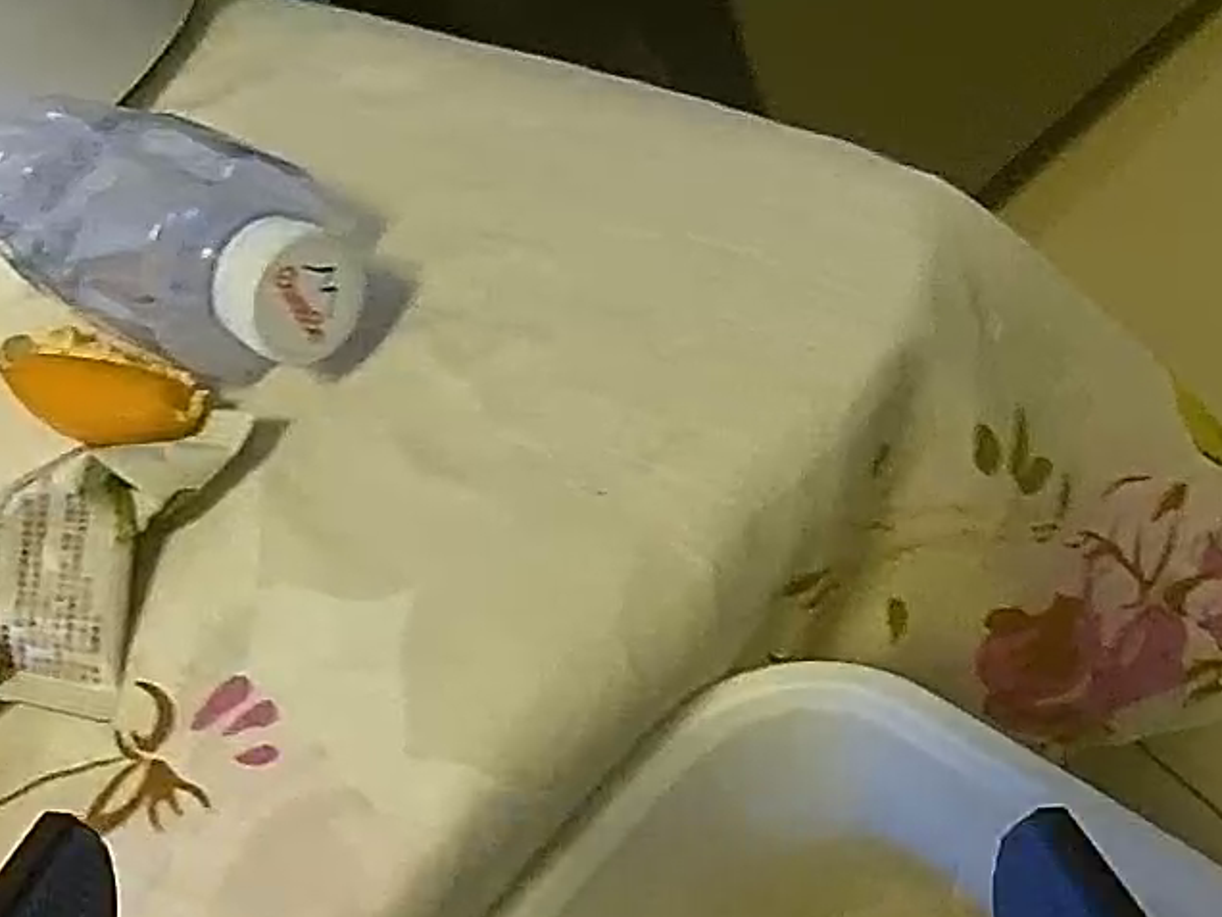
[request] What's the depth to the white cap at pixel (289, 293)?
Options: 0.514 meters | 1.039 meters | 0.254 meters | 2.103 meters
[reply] 0.254 meters
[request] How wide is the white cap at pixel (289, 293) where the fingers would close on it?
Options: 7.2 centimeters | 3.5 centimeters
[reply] 3.5 centimeters
